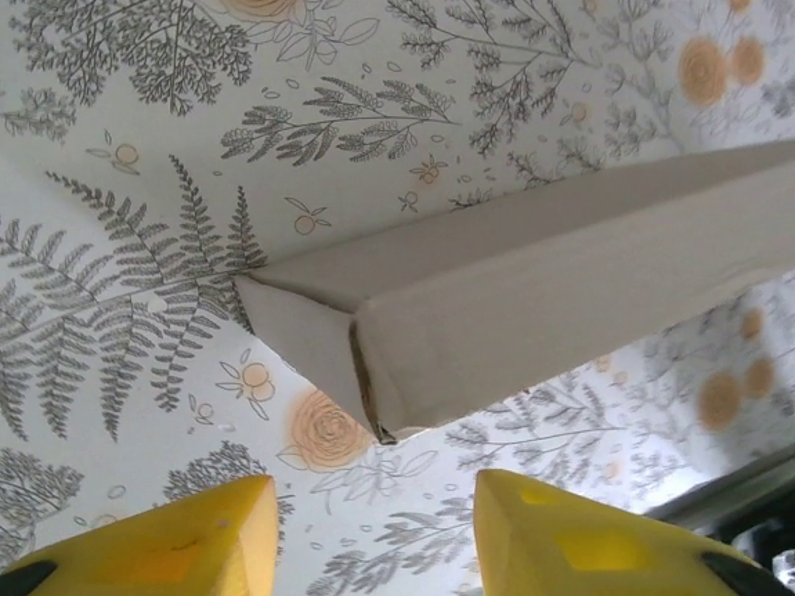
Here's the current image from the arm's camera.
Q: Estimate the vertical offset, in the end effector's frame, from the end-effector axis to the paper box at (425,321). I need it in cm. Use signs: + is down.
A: -2.4
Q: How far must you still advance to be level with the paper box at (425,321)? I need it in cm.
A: 2.2
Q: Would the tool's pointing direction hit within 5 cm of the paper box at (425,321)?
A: yep
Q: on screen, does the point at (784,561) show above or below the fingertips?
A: below
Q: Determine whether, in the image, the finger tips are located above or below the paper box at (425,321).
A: below
